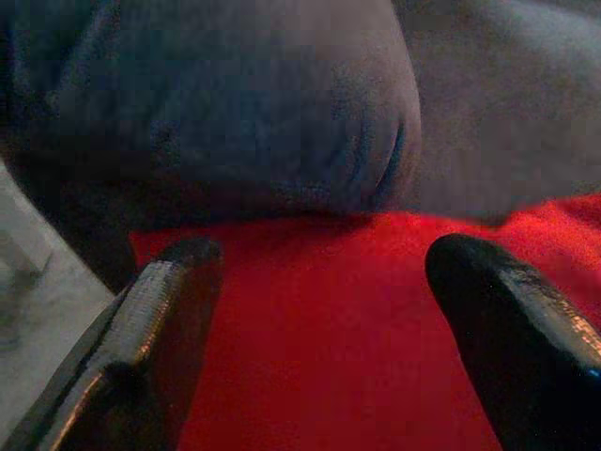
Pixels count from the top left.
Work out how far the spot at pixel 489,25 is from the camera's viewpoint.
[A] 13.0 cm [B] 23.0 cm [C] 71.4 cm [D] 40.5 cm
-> [D] 40.5 cm
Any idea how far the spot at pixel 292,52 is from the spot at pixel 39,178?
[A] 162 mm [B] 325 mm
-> [A] 162 mm
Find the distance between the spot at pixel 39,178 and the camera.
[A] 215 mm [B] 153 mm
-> [A] 215 mm
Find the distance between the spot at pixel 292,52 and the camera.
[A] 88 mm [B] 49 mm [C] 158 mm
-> [C] 158 mm
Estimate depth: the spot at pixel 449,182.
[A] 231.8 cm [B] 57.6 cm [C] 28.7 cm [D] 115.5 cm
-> [C] 28.7 cm
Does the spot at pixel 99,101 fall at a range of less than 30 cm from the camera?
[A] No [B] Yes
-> [B] Yes
